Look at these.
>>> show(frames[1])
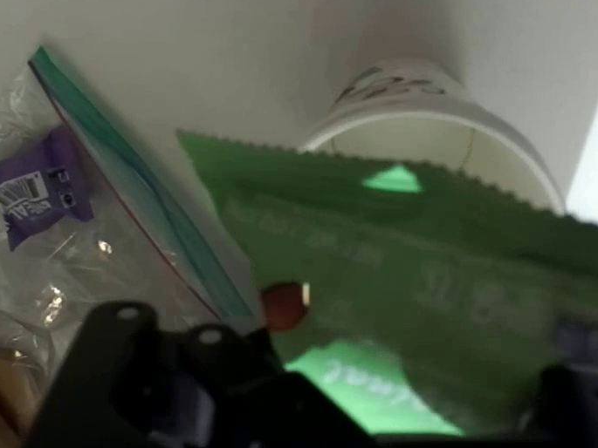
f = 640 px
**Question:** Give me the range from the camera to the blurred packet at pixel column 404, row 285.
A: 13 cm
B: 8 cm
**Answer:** A: 13 cm

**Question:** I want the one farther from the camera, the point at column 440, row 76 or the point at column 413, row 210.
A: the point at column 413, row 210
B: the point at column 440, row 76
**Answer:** B: the point at column 440, row 76

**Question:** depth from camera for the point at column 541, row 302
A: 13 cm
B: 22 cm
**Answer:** A: 13 cm

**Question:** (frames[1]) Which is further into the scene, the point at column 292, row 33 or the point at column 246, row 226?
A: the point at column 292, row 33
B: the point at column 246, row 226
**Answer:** A: the point at column 292, row 33

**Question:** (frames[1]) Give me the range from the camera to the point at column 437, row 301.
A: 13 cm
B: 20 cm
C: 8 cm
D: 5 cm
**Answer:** A: 13 cm

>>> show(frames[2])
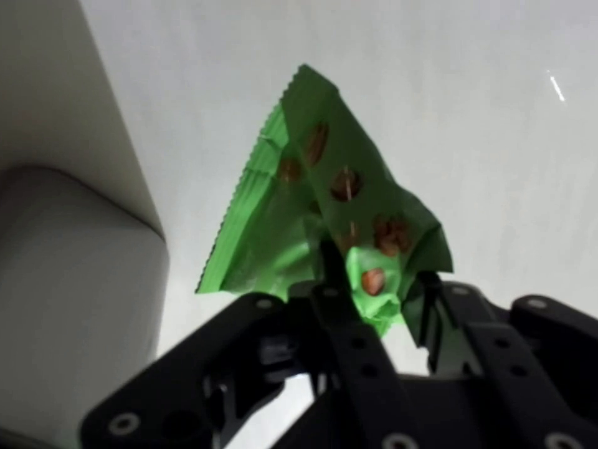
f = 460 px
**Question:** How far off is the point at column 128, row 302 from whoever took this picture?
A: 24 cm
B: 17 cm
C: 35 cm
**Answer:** A: 24 cm

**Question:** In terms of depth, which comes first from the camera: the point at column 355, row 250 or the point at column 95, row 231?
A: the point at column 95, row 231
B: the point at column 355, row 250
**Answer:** B: the point at column 355, row 250

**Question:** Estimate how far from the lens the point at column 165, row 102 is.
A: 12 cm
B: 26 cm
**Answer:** B: 26 cm

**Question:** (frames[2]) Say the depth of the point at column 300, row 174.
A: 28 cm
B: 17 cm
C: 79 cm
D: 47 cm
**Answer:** B: 17 cm

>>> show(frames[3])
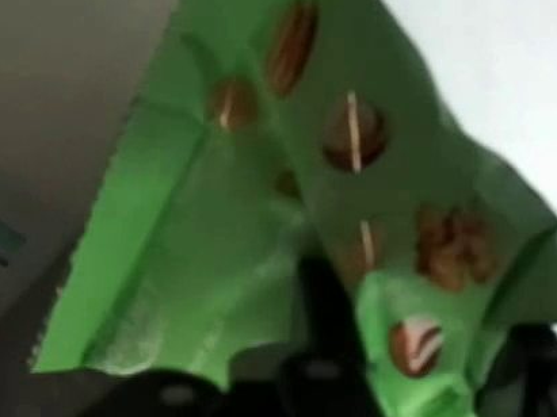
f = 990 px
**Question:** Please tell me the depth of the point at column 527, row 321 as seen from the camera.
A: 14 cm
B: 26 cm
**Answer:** A: 14 cm

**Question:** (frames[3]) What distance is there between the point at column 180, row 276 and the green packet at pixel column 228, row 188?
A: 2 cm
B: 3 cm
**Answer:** A: 2 cm

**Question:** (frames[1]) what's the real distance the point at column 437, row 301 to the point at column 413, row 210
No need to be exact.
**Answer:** 2 cm

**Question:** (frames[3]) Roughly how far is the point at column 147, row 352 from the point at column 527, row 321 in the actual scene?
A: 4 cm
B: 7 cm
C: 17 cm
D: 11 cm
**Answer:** B: 7 cm

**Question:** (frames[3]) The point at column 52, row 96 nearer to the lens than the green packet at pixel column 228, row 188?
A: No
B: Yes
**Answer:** A: No

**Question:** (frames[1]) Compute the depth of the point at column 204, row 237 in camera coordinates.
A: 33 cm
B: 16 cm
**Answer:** A: 33 cm

